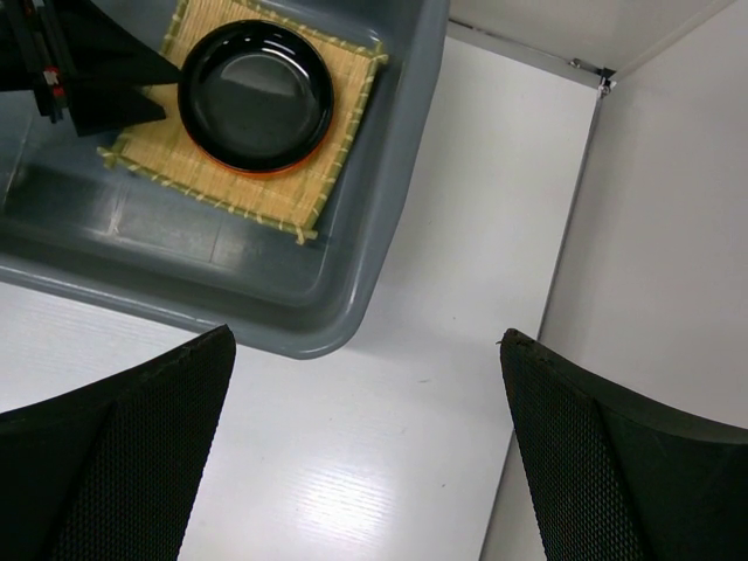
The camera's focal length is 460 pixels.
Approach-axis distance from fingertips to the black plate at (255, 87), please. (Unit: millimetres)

365 millimetres along the approach axis.

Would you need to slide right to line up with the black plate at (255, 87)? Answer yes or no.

No

